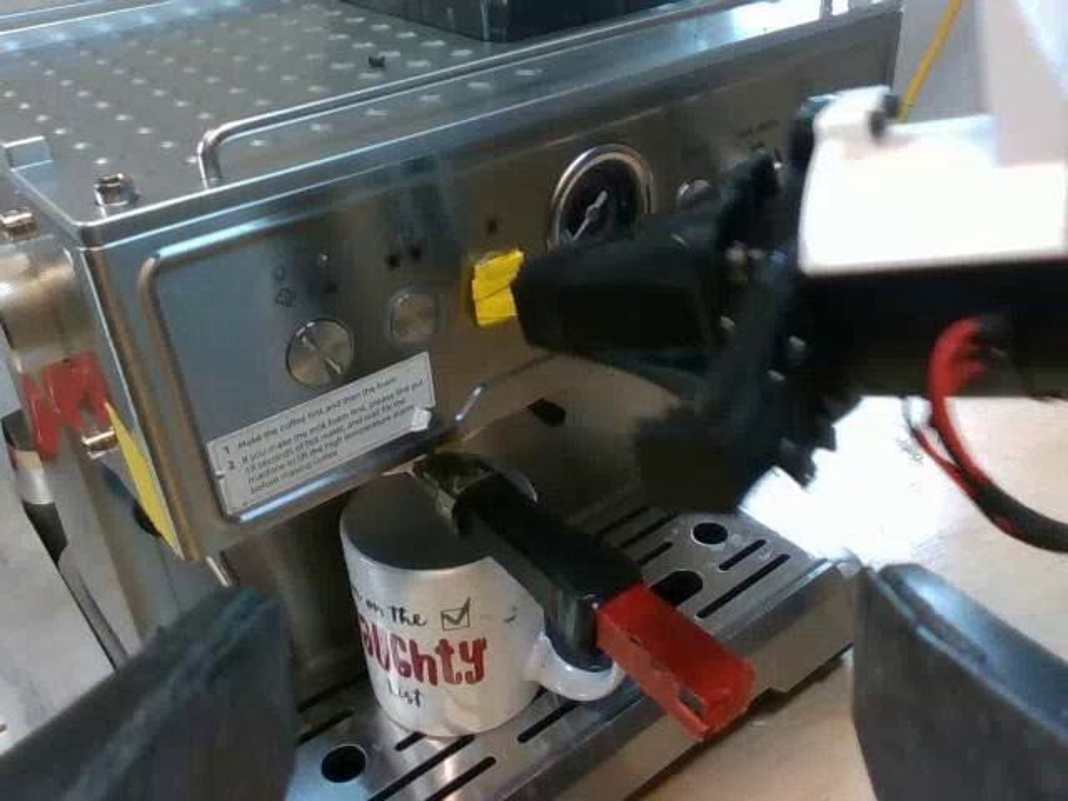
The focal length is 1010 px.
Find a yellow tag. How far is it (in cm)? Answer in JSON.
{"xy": [494, 274], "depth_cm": 30.2}
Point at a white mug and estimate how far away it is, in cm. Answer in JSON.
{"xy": [458, 649], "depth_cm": 40.6}
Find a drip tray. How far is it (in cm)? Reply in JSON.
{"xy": [776, 601], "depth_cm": 49.2}
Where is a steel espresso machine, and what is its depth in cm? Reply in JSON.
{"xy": [257, 192], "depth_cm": 24.5}
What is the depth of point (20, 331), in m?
0.286
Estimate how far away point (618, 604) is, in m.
0.300
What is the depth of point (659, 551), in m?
0.534
